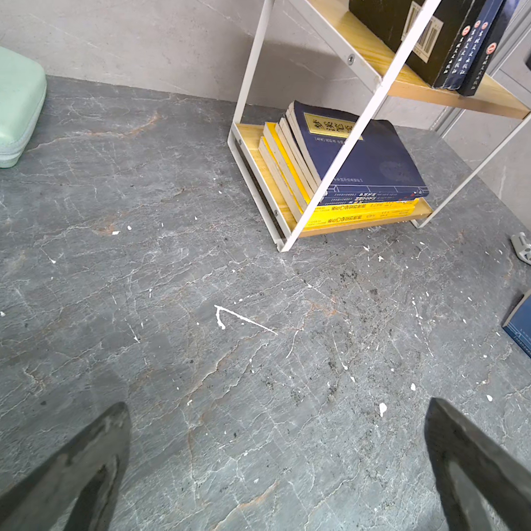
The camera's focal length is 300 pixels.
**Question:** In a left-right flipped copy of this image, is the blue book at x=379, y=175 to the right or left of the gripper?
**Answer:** left

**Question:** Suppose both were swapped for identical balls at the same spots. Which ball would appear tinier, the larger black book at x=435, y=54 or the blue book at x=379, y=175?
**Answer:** the blue book

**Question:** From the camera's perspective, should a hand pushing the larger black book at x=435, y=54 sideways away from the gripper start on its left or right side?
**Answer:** left

